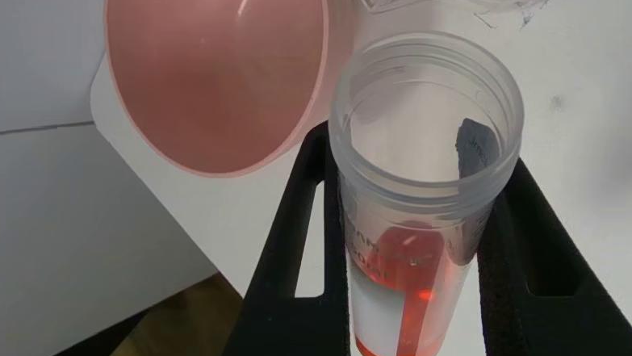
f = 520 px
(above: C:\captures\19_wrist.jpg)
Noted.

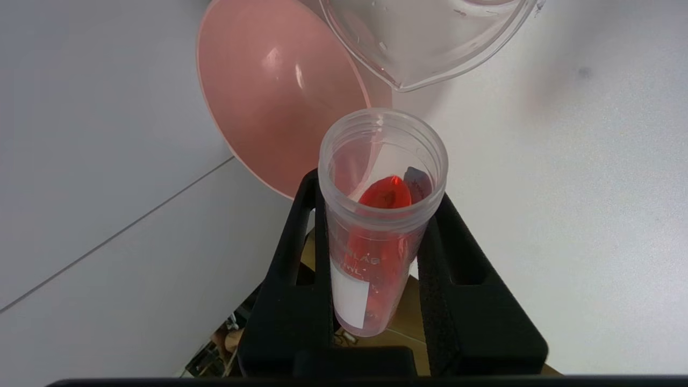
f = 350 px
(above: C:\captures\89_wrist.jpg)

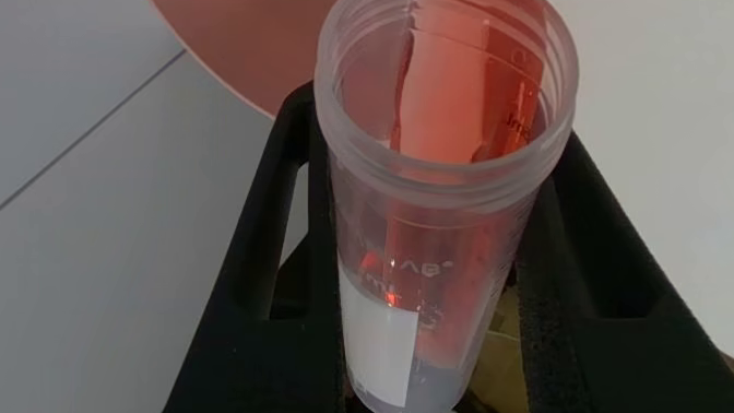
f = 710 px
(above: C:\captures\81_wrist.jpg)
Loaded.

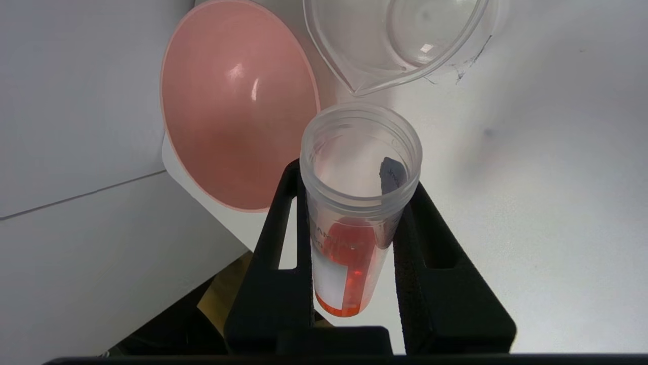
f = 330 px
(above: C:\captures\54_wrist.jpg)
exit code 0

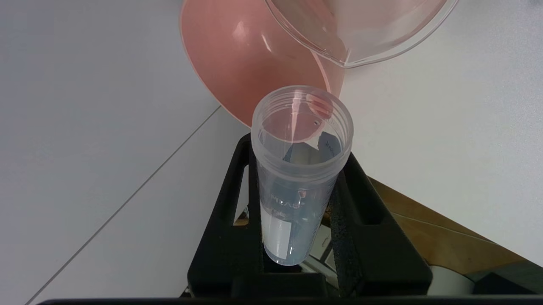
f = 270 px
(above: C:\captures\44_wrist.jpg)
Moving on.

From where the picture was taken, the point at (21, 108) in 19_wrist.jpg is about 40 cm away.
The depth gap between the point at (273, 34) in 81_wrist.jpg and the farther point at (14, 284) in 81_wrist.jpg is 13 cm.
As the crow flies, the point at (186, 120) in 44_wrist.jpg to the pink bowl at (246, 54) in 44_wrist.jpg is 16 cm.
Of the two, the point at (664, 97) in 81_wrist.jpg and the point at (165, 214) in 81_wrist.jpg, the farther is the point at (165, 214) in 81_wrist.jpg.
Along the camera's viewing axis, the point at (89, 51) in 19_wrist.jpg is 41 cm out.
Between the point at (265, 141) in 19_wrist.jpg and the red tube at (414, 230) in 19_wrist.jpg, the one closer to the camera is the red tube at (414, 230) in 19_wrist.jpg.
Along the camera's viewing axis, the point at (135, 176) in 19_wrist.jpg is 58 cm out.
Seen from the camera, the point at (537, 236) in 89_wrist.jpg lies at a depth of 26 cm.
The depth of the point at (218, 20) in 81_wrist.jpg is 29 cm.
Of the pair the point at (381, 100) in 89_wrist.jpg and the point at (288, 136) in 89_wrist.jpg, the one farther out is the point at (288, 136) in 89_wrist.jpg.
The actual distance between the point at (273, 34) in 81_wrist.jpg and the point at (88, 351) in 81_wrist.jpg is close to 35 cm.
